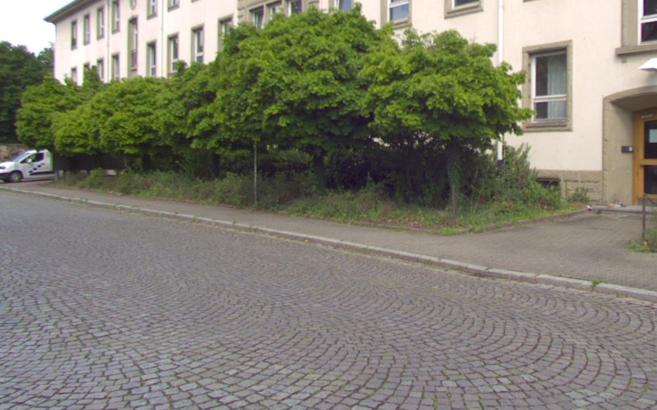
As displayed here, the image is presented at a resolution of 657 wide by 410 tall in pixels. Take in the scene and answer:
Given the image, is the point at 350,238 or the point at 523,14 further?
the point at 523,14

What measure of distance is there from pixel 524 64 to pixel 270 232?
812 cm

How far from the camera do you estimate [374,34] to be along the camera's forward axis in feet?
53.1

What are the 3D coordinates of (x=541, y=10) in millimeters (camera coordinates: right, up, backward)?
(5576, 4911, -15483)

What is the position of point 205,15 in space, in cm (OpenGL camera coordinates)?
(-595, 904, -3093)

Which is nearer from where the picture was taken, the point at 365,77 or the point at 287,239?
the point at 287,239

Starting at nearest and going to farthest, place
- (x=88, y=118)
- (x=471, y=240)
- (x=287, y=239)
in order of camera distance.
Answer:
(x=471, y=240) < (x=287, y=239) < (x=88, y=118)

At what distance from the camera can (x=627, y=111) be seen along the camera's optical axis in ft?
46.8

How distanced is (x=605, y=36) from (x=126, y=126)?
56.2ft

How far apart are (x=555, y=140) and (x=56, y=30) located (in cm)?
4686

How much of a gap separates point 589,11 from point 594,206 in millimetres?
4652

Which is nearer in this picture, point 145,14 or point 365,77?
point 365,77

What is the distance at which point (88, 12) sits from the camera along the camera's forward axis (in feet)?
148

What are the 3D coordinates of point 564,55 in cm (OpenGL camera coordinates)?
(628, 385, -1578)

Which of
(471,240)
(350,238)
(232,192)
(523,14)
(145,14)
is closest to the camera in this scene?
(471,240)

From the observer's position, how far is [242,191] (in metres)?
17.7

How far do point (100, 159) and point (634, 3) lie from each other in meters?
24.7

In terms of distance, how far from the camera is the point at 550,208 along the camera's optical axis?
1387 centimetres

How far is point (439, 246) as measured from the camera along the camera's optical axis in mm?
10507

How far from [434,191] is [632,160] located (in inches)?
195

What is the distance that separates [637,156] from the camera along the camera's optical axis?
14366 millimetres

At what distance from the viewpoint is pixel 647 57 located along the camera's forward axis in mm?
13330

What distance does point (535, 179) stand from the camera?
1574cm
